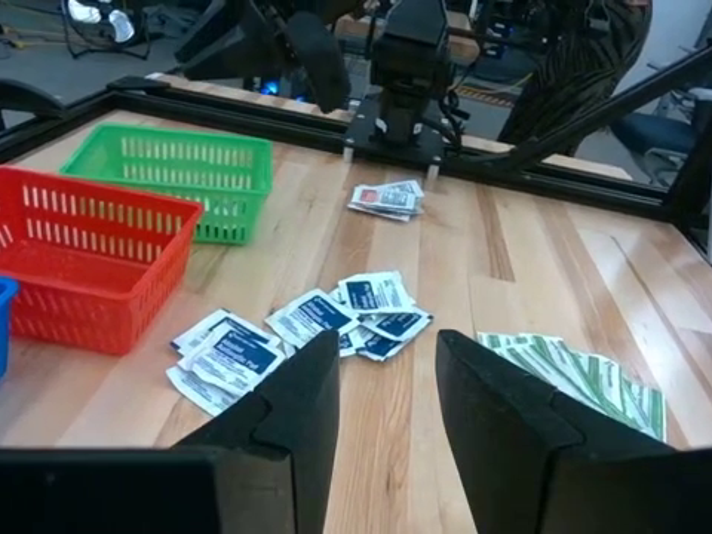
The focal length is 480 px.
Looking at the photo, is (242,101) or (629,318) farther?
(242,101)

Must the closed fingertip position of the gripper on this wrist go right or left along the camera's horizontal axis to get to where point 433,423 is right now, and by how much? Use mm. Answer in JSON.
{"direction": "right", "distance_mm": 38}

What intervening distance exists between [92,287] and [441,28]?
43.1 centimetres

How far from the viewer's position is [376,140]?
605mm

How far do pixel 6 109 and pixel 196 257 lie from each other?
325mm

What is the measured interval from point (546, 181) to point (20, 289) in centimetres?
56.3

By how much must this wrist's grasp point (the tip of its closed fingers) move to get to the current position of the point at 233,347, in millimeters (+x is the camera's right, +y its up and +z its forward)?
(-85, -31, 191)

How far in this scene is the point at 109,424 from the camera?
0.245m

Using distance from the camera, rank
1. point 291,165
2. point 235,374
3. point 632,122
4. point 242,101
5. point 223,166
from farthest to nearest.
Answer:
point 632,122
point 242,101
point 291,165
point 223,166
point 235,374

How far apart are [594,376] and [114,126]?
0.437 m

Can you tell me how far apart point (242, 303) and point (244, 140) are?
0.184m

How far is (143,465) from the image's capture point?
0.034 meters

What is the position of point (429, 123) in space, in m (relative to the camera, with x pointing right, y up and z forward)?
(0.092, 0.180, 0.606)

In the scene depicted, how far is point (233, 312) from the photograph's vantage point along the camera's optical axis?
1.098 feet

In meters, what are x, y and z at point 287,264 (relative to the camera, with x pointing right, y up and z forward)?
(-0.057, 0.002, 0.395)

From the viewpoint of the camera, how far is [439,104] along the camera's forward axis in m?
0.601

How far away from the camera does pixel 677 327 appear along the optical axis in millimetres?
412

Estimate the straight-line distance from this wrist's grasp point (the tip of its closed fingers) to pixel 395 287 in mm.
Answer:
266

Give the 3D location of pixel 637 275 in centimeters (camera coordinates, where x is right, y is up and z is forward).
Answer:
(27.8, -0.8, 47.7)

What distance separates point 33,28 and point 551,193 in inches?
174.85

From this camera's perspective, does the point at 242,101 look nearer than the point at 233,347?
No

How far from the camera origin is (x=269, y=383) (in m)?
0.077

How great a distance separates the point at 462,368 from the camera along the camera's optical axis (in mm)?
88

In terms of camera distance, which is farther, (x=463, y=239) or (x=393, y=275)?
(x=463, y=239)

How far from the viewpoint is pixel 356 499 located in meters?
0.236

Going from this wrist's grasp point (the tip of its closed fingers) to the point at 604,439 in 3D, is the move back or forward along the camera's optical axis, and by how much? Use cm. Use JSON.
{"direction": "back", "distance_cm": 4.9}

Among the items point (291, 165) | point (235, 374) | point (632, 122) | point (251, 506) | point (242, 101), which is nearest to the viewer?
point (251, 506)
